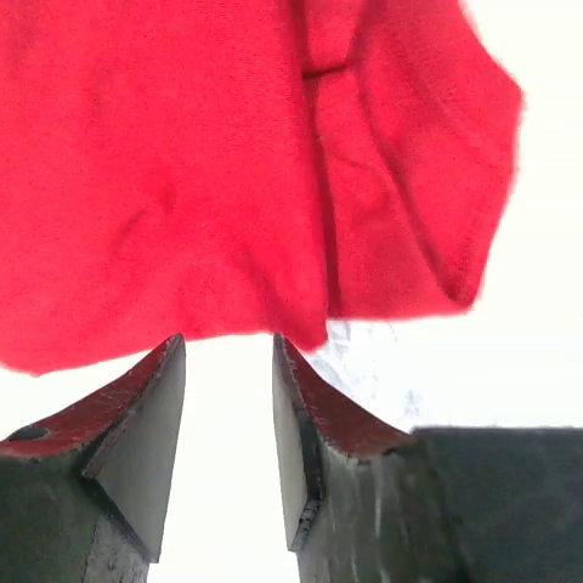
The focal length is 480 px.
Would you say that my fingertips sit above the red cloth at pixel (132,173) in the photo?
No.
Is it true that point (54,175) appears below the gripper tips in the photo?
No.
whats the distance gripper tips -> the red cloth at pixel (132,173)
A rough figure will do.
About 8 centimeters straight-line.
